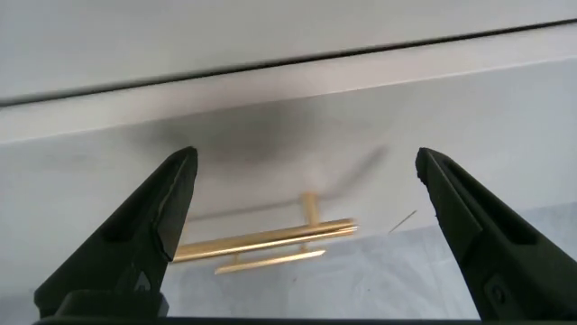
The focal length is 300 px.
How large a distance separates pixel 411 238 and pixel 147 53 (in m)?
0.681

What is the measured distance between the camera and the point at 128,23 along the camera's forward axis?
0.117 metres

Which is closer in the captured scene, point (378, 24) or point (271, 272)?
point (378, 24)

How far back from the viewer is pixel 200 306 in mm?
631

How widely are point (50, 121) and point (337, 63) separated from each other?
0.151 m

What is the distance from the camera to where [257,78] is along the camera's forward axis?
14.5 cm

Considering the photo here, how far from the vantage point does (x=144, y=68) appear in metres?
0.136

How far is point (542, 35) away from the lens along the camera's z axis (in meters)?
0.170

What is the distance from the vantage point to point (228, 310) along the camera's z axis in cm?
62.5

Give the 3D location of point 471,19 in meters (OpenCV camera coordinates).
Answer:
(0.097, -0.074, 0.152)

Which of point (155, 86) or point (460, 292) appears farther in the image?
point (460, 292)

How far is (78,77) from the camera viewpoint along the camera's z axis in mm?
134

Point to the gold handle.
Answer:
(261, 244)

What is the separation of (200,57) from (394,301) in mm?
646

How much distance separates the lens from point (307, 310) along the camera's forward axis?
24.26 inches

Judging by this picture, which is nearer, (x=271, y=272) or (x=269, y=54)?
(x=269, y=54)

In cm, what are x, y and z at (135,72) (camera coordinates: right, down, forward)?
(-7.2, -4.2, 13.8)

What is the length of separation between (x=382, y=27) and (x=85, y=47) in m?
0.135
